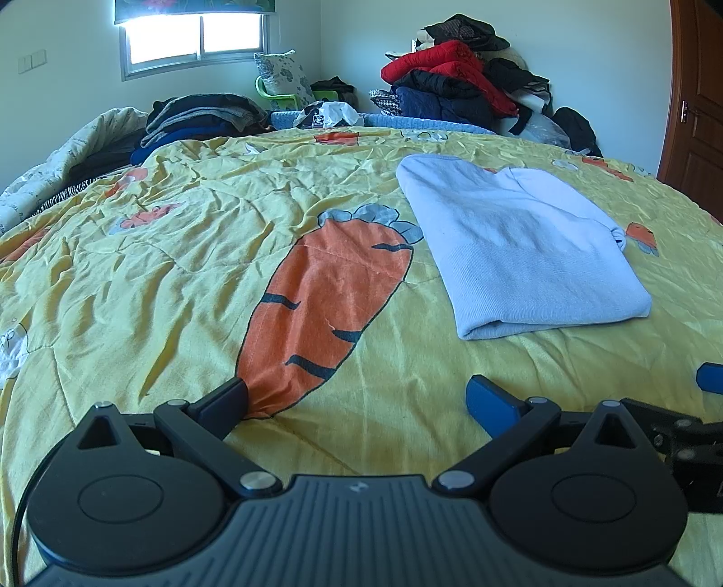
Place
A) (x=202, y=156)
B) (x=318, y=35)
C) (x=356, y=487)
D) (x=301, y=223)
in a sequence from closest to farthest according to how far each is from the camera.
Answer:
(x=356, y=487)
(x=301, y=223)
(x=202, y=156)
(x=318, y=35)

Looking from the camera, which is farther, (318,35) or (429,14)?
(318,35)

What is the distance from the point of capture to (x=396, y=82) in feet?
4.933

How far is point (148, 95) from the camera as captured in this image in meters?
1.461

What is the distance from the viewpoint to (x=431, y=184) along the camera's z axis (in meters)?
0.310

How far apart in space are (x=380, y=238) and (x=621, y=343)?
19.5 centimetres

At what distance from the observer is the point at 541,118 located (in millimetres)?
1388

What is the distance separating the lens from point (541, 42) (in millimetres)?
1377

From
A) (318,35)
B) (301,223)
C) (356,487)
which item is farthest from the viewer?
(318,35)

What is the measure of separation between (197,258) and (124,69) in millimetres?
2067

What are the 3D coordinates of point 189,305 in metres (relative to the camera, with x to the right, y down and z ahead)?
(-0.107, 0.003, 0.198)

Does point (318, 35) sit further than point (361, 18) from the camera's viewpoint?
Yes

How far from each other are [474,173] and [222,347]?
0.318 meters

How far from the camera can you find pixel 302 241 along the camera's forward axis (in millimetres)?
261

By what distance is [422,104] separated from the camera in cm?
136.4

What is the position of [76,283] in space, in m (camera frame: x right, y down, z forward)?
(-0.247, -0.015, 0.220)

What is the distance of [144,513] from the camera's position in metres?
0.042

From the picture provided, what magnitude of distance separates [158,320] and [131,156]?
0.749 meters

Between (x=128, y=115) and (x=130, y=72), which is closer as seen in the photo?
(x=128, y=115)

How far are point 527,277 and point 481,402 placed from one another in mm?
96

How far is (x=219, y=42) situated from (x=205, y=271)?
7.901 ft

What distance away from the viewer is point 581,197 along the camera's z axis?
23.7 cm

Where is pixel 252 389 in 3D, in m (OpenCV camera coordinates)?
(-0.049, 0.042, 0.150)
